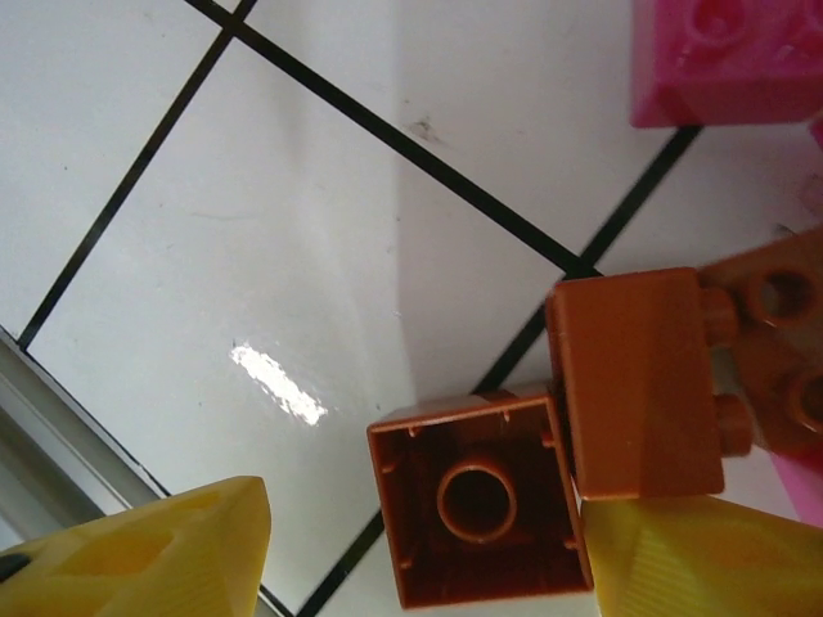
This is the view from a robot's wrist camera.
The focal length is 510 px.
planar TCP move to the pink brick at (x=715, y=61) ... right: 1.8 in, up: 2.9 in
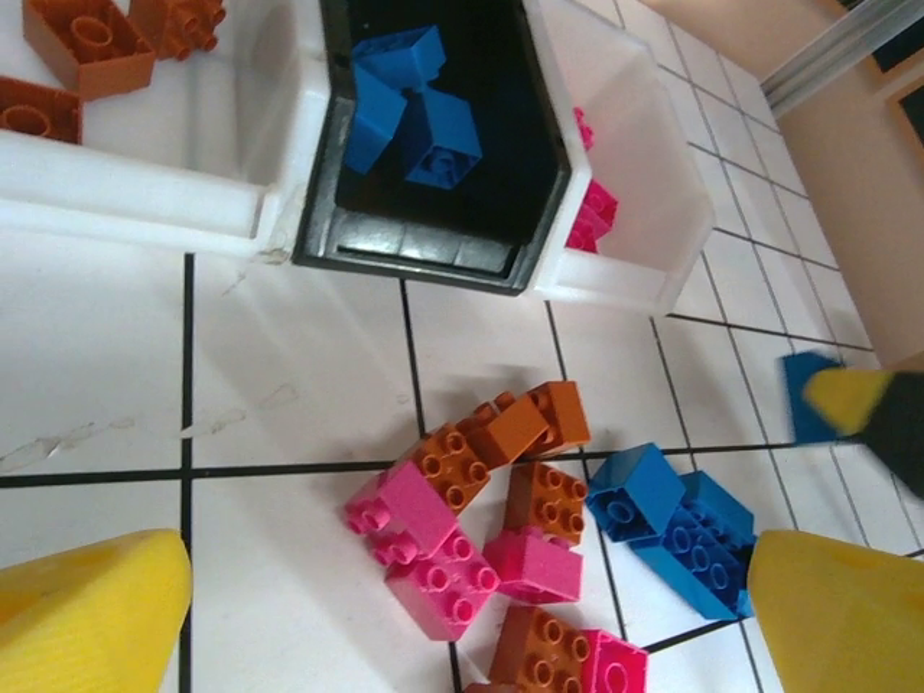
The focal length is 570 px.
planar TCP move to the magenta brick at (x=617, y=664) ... right: 2.6 in, down: 6.2 in
